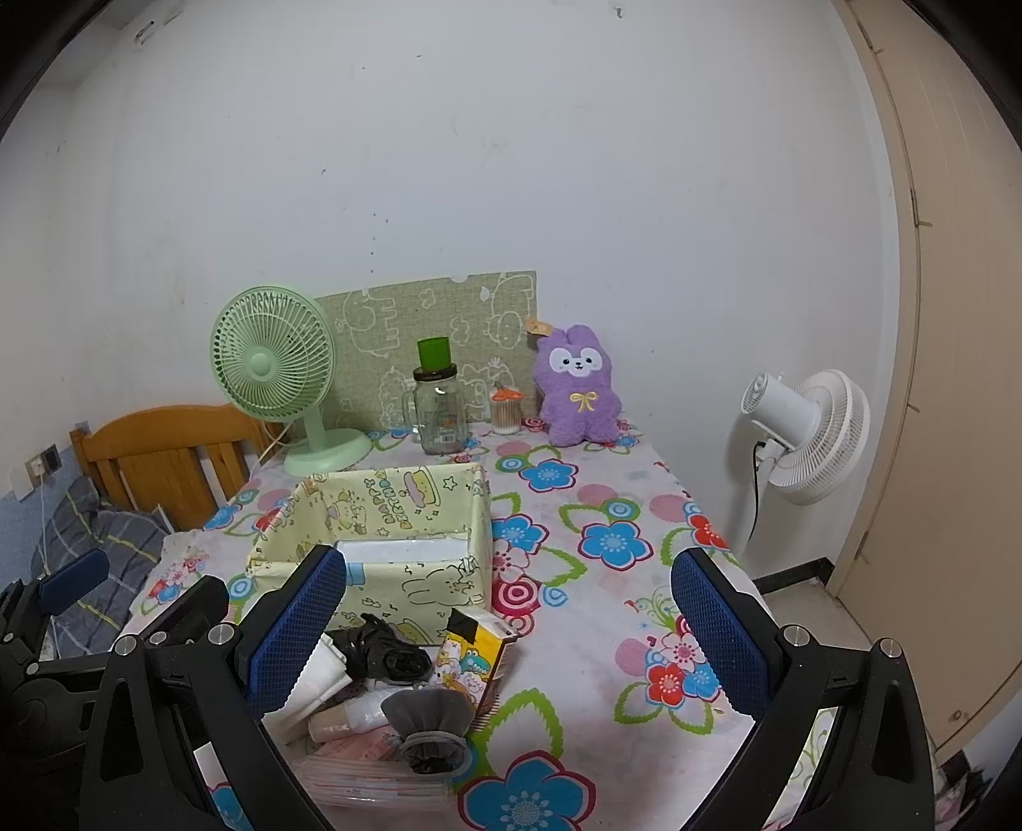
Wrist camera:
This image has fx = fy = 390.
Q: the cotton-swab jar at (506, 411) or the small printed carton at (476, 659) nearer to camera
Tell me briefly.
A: Should be the small printed carton.
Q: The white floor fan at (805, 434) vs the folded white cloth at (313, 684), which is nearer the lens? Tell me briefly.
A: That's the folded white cloth.
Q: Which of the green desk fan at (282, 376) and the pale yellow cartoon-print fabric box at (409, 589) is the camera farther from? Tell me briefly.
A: My answer is the green desk fan.
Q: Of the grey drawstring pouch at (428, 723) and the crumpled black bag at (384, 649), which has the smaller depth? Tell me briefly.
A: It looks like the grey drawstring pouch is nearer.
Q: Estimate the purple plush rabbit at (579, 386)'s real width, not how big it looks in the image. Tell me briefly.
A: Roughly 0.121 m.
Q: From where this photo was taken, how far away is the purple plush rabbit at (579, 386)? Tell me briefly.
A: I'd say 0.630 m.
